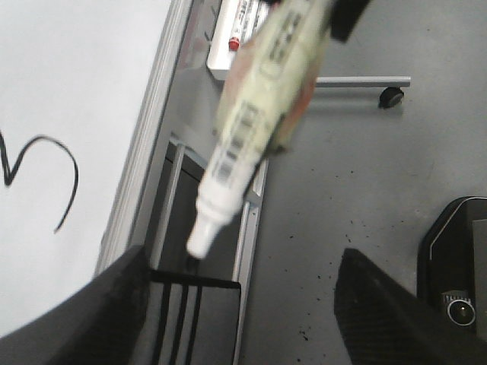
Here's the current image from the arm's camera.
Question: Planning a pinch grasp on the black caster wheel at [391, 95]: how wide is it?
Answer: 6.4 cm

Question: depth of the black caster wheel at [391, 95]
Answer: 108.6 cm

